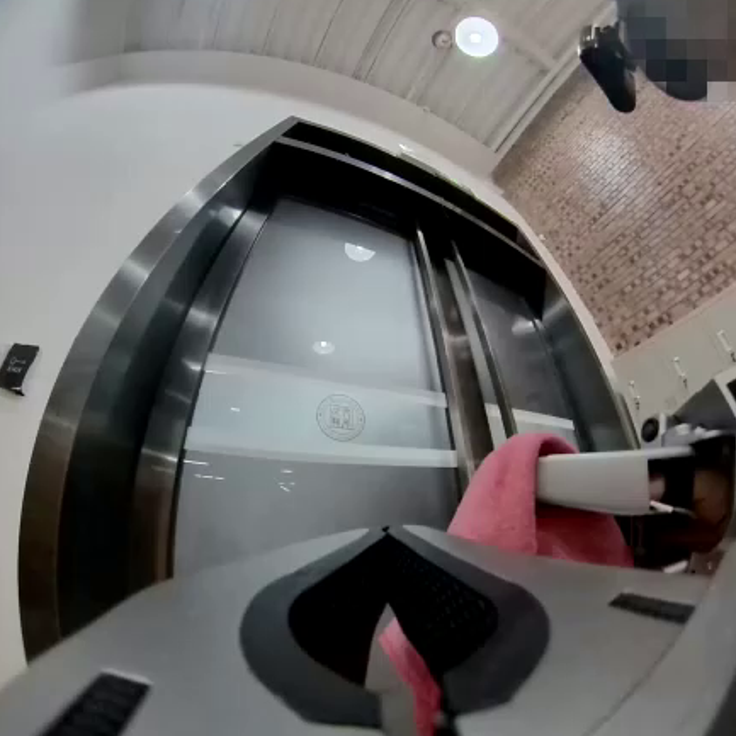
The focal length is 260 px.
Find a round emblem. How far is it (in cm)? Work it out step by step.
Pixel: (340, 417)
Endpoints: (330, 396), (351, 438)
Size in the image = √((351 − 330)² + (438 − 396)²) = 47 px
True size ≈ 12.6 cm
Distance from the camera = focal length × true size ÷ size in the image = 260 × 12.6 ÷ 47 = 69.7 cm
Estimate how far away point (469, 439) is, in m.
0.768
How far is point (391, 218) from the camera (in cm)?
132.3
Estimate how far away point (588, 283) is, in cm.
162.2
